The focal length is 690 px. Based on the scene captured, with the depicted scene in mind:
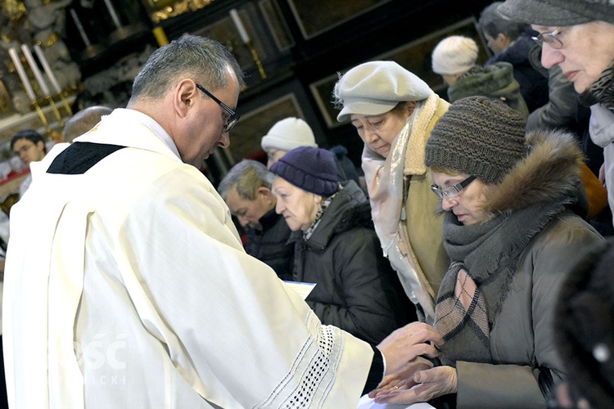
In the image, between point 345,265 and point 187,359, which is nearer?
point 187,359

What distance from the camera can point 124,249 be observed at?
2.01 meters

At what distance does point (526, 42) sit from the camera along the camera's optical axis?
14.3ft

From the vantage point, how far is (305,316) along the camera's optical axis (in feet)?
7.10

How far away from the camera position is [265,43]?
7039 mm

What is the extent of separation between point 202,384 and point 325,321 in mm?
1212

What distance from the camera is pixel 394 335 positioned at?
7.97 feet

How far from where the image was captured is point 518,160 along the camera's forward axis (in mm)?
2283

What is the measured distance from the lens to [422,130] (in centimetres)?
297

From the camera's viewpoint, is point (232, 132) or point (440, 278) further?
point (232, 132)

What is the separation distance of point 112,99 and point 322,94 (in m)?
2.13

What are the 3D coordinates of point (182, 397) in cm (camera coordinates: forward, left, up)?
(201, 36, -56)

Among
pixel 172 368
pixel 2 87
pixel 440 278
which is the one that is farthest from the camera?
pixel 2 87

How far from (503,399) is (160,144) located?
137 centimetres

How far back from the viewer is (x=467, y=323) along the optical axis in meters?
2.35

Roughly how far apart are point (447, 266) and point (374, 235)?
0.47m

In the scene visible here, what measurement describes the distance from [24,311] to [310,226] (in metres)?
1.61

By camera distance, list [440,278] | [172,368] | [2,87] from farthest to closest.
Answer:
[2,87]
[440,278]
[172,368]

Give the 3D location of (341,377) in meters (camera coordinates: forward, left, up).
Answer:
(2.11, -0.11, -0.53)

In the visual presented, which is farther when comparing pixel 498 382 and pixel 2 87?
pixel 2 87

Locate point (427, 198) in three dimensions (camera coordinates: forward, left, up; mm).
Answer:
(2979, -518, 26)

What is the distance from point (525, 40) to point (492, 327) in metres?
2.64

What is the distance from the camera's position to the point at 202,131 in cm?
246
